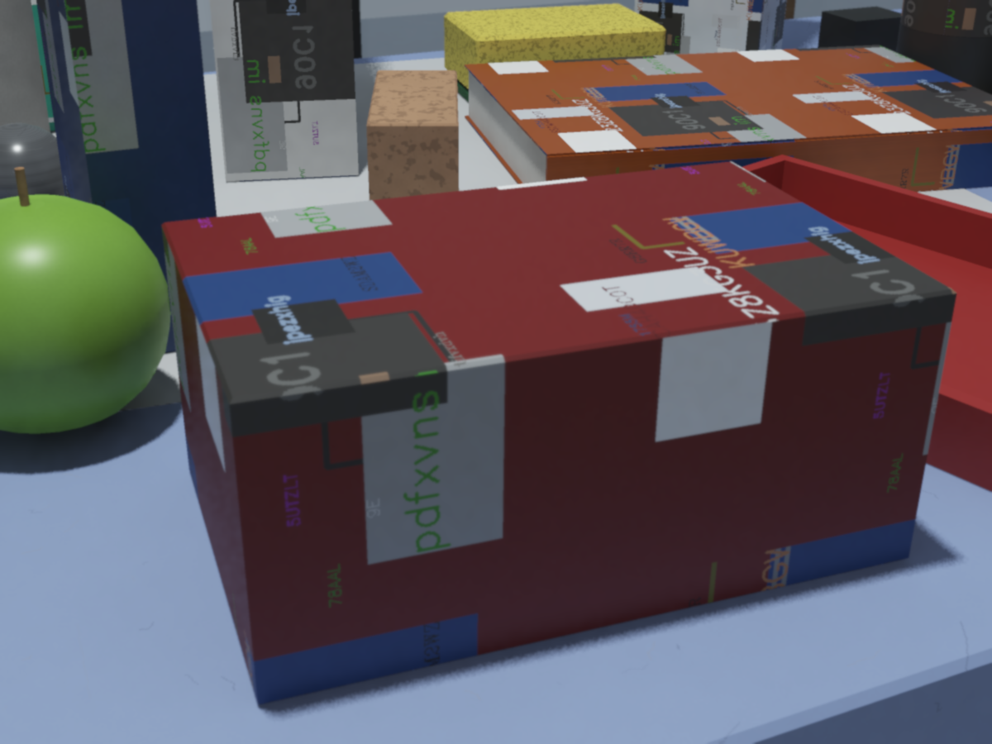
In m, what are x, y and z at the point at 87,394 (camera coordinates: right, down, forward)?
(-0.108, 0.006, 0.340)

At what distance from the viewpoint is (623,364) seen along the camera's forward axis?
0.846 ft

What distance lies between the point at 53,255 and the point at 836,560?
209 mm

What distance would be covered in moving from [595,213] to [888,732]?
13.9cm

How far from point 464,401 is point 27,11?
37.0 centimetres

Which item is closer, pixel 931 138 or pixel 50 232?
pixel 50 232

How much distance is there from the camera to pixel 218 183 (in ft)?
1.844

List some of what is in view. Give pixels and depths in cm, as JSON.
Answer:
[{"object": "book", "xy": [735, 115], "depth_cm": 56.8}]

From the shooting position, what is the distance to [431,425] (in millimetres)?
249

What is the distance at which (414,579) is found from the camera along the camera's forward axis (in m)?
0.263

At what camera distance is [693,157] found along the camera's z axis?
528mm

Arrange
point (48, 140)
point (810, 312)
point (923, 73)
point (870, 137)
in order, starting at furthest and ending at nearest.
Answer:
1. point (923, 73)
2. point (870, 137)
3. point (48, 140)
4. point (810, 312)

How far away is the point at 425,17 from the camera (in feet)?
17.335

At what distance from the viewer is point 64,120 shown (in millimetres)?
416

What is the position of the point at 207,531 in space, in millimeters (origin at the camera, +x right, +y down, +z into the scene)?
(-71, 39, 317)

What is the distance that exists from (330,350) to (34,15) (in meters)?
0.428

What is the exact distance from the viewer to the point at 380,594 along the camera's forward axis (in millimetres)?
262

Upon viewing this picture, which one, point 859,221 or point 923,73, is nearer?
point 859,221
